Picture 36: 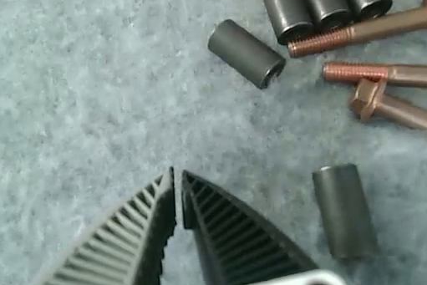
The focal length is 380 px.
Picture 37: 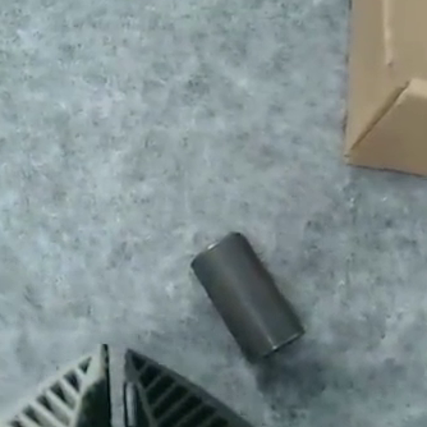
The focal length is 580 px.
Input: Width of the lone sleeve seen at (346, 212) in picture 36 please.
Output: 1.7 centimeters
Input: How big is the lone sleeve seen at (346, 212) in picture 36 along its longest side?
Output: 3.3 centimeters
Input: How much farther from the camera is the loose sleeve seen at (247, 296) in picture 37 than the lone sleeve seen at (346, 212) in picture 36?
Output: 2.1 centimeters
